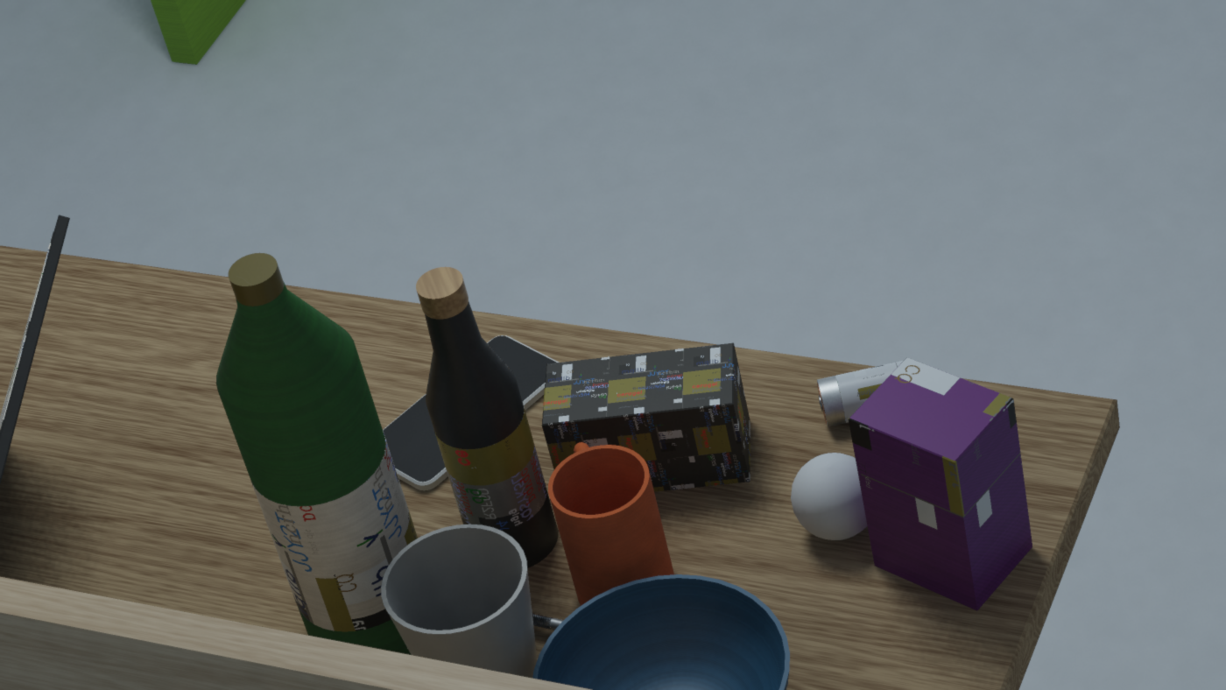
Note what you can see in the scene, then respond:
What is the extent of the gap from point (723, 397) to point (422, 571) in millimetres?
238

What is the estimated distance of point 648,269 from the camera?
3269 mm

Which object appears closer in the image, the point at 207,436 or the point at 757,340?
the point at 207,436

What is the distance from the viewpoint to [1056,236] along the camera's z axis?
3185 mm

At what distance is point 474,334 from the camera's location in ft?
6.148

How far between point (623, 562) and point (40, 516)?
464 millimetres

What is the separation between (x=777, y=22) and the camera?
11.692ft

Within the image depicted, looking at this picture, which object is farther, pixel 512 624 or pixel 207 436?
pixel 207 436

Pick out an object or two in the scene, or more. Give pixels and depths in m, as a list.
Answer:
- ball [829, 497]: 1.913 m
- bottle [313, 456]: 1.812 m

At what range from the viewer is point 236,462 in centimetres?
211.4

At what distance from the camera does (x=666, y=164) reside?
340.0cm

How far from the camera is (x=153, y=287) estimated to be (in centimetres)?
228.0

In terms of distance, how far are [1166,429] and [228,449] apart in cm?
115.7

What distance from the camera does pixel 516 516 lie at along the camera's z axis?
76.86 inches

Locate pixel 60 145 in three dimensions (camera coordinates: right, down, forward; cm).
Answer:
(-67.4, -24.3, 364.5)

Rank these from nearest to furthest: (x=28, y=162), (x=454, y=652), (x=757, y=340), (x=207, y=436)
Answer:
(x=454, y=652) < (x=207, y=436) < (x=757, y=340) < (x=28, y=162)

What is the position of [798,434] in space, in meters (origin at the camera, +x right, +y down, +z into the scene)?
(0.126, 0.061, 2.031)

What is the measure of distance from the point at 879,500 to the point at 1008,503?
0.263ft
